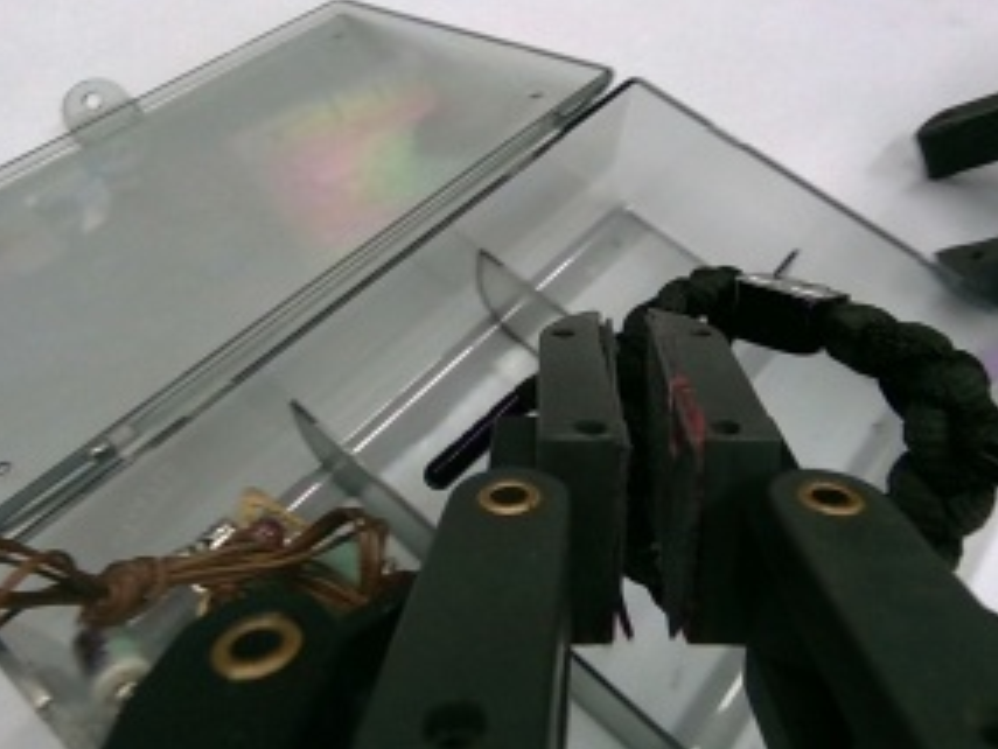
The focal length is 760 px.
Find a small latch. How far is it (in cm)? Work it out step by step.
Location: (99, 113)
Endpoints: (69, 121), (125, 93)
Size in pixels = sqrt((125 - 69)**2 + (121 - 93)**2) = 63 px
Actual size ~ 1.8 cm
Depth = focal length * actual size / size in pixels = 760 * 1.8 / 63 = 21.7 cm
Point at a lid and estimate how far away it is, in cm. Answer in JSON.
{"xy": [47, 313], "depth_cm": 19.2}
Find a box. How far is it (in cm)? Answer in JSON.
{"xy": [299, 236], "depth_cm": 21.5}
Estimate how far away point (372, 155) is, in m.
0.23
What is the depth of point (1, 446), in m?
0.14
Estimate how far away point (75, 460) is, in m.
0.13
